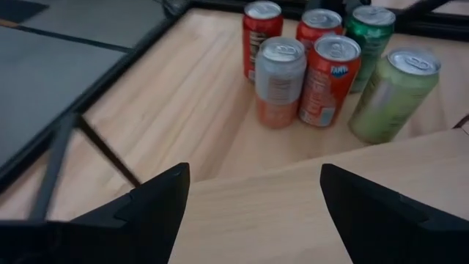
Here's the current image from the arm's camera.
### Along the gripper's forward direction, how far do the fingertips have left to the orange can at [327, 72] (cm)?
19.8 cm along the approach axis.

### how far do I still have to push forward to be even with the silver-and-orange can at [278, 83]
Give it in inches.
8.1 in or so.

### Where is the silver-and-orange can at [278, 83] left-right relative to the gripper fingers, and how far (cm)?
4.3 cm to the right, more or less.

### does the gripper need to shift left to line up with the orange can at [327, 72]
Nope

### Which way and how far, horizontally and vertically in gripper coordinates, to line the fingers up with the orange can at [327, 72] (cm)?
Go 10.0 cm to the right and 2.8 cm up.

